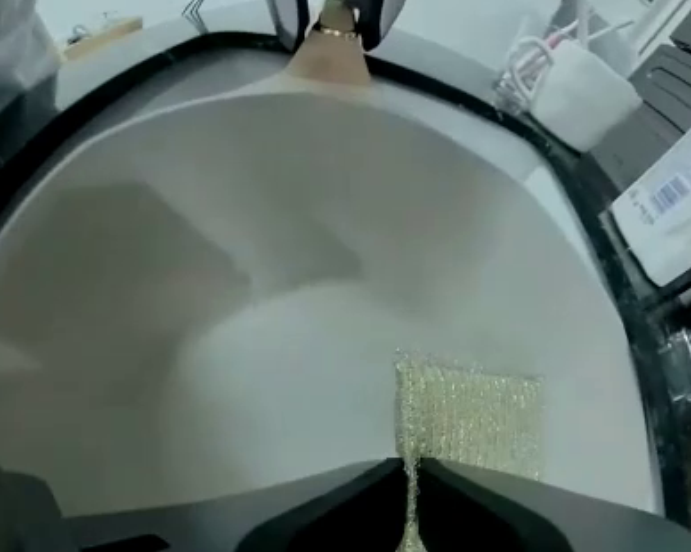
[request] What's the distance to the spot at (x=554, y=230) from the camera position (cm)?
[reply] 12.7
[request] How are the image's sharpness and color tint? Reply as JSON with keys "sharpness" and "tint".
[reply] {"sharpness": "somewhat soft", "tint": "cool, slightly greenish"}
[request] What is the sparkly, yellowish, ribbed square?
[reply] It looks like a scouring pad or scrubbing sponge.
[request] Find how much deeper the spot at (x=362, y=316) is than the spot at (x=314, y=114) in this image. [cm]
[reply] 2.4
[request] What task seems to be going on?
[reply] The gripper seems to be scrubbing the inside of a pan.
